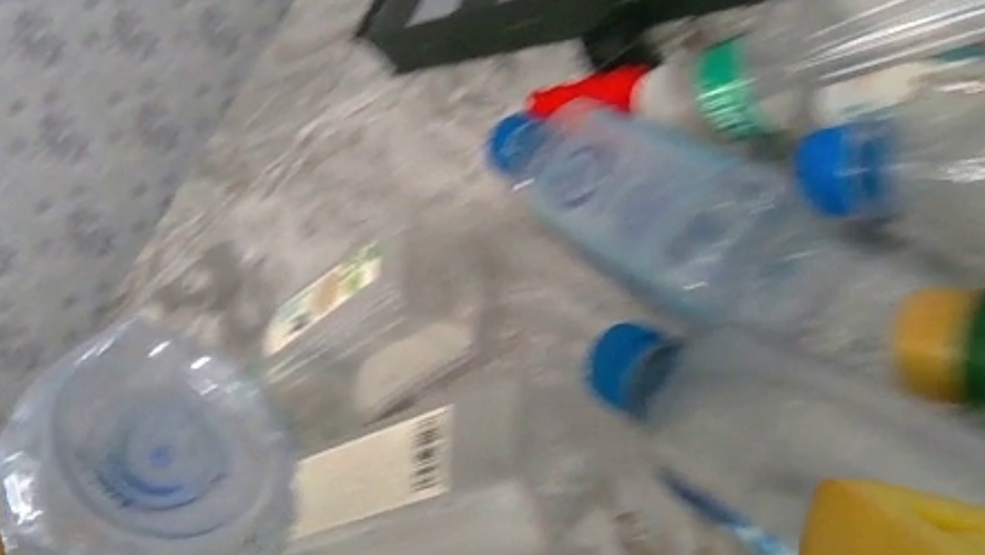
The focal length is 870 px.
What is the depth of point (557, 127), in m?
0.36
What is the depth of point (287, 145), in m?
0.66
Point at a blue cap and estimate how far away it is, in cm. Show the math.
Pixel: (628, 360)
Endpoints: (606, 401), (651, 329)
Apparent size = √((651 − 606)² + (401 − 329)²) = 85 px
Physical size ≈ 2.8 cm
Depth = focal length × physical size ÷ apparent size = 870 × 2.8 ÷ 85 = 28.7 cm
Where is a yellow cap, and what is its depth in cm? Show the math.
Pixel: (930, 334)
Endpoints: (924, 395), (941, 290)
Apparent size = √((941 − 924)² + (395 − 290)²) = 106 px
Physical size ≈ 2.8 cm
Depth = focal length × physical size ÷ apparent size = 870 × 2.8 ÷ 106 = 23.0 cm
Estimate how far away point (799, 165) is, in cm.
28.5
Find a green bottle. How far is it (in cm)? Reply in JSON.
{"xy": [979, 349], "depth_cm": 21.1}
